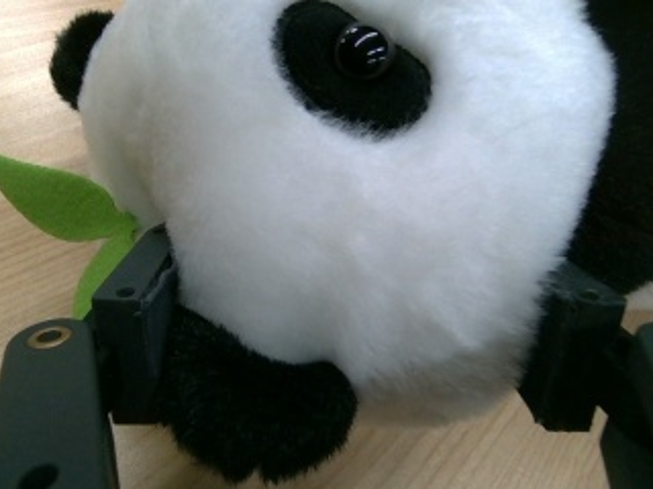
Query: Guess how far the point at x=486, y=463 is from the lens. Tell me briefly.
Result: Its depth is about 5.5 in.
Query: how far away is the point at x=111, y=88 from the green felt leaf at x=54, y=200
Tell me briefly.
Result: Around 1.1 in.
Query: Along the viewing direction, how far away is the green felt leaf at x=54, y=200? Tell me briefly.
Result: Roughly 3.7 in from the viewpoint.
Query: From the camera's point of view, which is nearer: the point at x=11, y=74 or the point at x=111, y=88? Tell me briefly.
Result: Pretty sure it's the point at x=111, y=88.
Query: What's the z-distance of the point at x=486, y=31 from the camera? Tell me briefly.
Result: Around 3.2 in.
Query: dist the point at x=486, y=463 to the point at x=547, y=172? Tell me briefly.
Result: 3.9 in
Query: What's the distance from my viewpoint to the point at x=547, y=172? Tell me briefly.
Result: 3.2 in, roughly.
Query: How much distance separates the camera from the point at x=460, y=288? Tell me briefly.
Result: 3.2 in or so.
